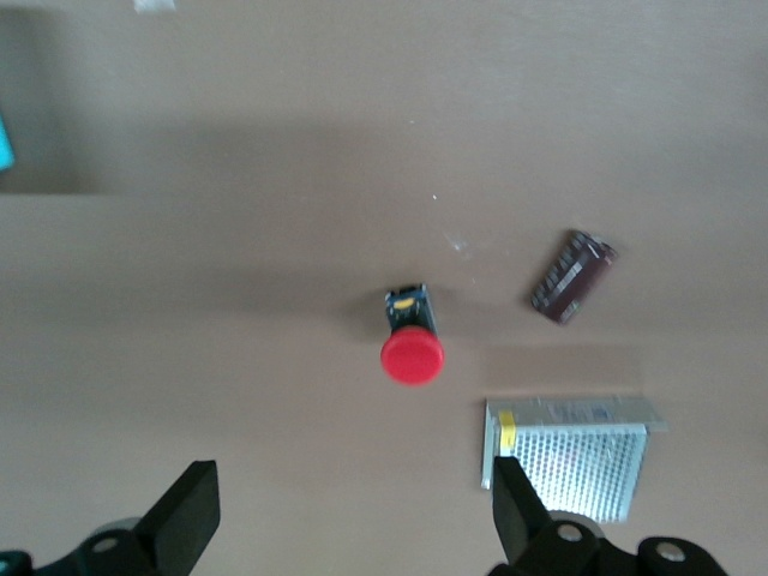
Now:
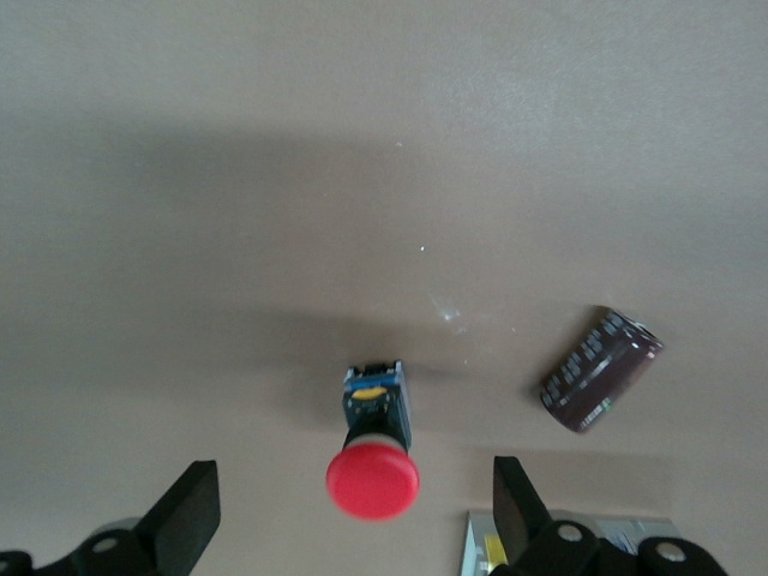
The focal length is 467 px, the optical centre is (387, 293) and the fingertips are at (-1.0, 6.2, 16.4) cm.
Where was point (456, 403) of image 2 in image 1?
[469, 313]
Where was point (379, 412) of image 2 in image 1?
[413, 316]
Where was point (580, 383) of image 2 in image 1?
[558, 288]
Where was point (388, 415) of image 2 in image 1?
[419, 317]
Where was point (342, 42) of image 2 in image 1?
[365, 52]
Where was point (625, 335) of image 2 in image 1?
[589, 248]
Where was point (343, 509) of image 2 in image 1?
[393, 378]
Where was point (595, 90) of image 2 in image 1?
[552, 68]
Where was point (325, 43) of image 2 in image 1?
[353, 54]
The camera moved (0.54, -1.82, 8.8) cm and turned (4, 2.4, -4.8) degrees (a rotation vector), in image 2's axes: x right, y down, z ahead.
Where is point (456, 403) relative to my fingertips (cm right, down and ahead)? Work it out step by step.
In image 1: (469, 313)
Lens distortion: small
With the camera's turn undone = (469, 313) rotated by (-4, -2.4, 4.8) degrees = (446, 352)
Shift in y = 352 - 403 = -51 px
Pixels from centre = 352 - 293 = 59 px
Depth = (focal length * move down - pixels from centre * move ahead) / shift = (467 * (-1.82) - 59 * 8.8) / (-51) = (-849.94 - 519.2) / (-51) = -1369.14 / (-51) = 26.8 cm
Right of the camera = (x - centre x) * depth / focal length = (456 - 387) * 26.8 / 467 = 4.0 cm
Down from the camera = (y - centre y) * depth / focal length = (403 - 293) * 26.8 / 467 = 6.3 cm
Offset = (right, down, depth) - fingertips = (4.0, 6.3, 26.8) - (-1.0, 6.2, 16.4) = (5.0, 0.1, 10.4) cm
Between the fingers? no
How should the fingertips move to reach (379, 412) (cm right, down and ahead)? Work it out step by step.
In image 1: (413, 316)
Lens distortion: small
With the camera's turn undone = (413, 316) rotated by (-4, -2.4, 4.8) degrees = (390, 350)
Shift in y = 350 - 412 = -62 px
Pixels from centre = 350 - 293 = 57 px
Depth = (focal length * move down - pixels from centre * move ahead) / shift = (467 * (-1.82) - 57 * 8.8) / (-62) = (-849.94 - 501.6) / (-62) = -1351.54 / (-62) = 21.8 cm
Right of the camera = (x - centre x) * depth / focal length = (379 - 387) * 21.8 / 467 = -0.4 cm
Down from the camera = (y - centre y) * depth / focal length = (412 - 293) * 21.8 / 467 = 5.6 cm
Offset = (right, down, depth) - fingertips = (-0.4, 5.6, 21.8) - (-1.0, 6.2, 16.4) = (0.6, -0.6, 5.4) cm
Between the fingers? no
